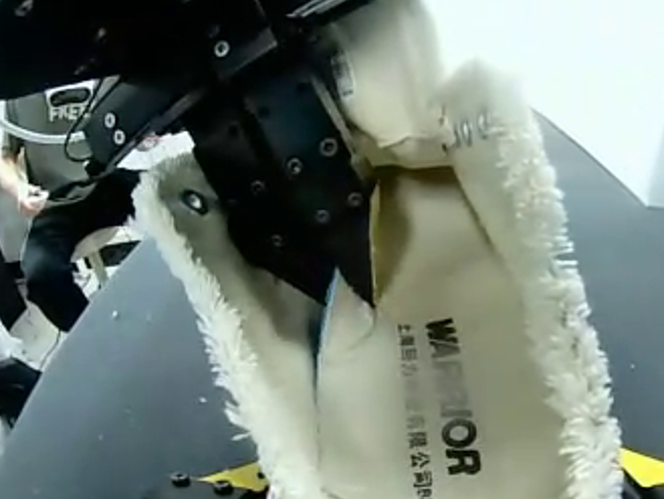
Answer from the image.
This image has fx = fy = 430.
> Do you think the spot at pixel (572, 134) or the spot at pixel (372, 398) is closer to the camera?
the spot at pixel (372, 398)
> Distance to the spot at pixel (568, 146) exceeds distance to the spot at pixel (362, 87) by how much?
23.9 cm
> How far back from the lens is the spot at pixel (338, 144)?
13.2 cm
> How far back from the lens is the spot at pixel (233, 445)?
13.7 cm
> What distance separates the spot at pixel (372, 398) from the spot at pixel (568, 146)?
37.0 cm
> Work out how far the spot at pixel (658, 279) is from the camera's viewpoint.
17.8 cm
